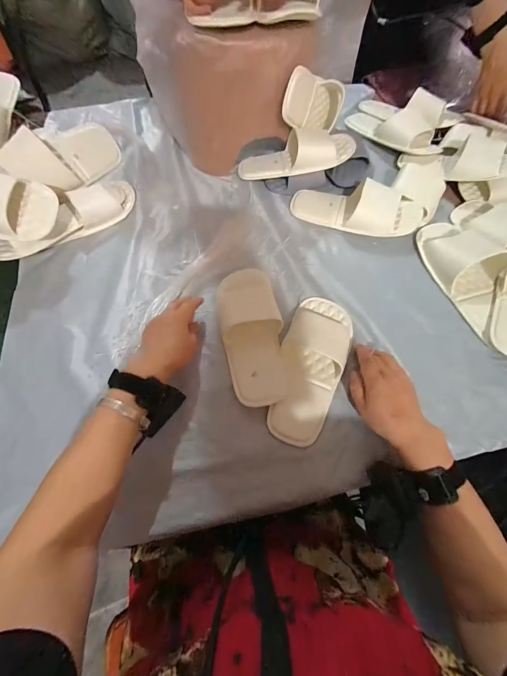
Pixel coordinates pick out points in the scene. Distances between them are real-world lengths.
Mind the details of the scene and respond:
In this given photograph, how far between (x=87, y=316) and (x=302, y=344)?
358mm

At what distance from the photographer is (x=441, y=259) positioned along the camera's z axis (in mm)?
517

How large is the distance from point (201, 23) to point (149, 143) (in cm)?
26.6

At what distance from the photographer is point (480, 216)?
0.566 meters

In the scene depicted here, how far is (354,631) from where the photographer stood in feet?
0.712

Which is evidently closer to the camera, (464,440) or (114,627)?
(464,440)

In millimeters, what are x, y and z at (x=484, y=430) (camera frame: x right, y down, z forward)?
(343, 138, 416)

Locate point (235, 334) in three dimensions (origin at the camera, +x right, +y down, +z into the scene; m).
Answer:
(-0.028, -0.005, 0.420)

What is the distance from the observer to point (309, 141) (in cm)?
52.8

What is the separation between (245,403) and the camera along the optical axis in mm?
397

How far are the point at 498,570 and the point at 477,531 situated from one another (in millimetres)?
33

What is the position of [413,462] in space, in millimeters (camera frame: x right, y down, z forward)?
(192, 150, 336)

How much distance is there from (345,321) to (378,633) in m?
0.358

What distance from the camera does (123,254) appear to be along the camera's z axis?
1.713 ft

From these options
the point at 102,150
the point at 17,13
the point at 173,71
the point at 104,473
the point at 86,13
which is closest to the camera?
the point at 104,473

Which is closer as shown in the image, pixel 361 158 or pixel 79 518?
pixel 79 518

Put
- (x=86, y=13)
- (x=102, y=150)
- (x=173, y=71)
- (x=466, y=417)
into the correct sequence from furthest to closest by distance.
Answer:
(x=86, y=13), (x=102, y=150), (x=173, y=71), (x=466, y=417)

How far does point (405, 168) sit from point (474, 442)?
1.748 ft

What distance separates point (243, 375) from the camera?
40.9 centimetres

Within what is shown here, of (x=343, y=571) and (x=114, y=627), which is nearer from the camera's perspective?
(x=343, y=571)

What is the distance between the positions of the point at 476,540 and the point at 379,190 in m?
0.529

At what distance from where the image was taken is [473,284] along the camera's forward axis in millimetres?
511

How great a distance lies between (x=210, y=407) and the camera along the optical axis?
0.410m
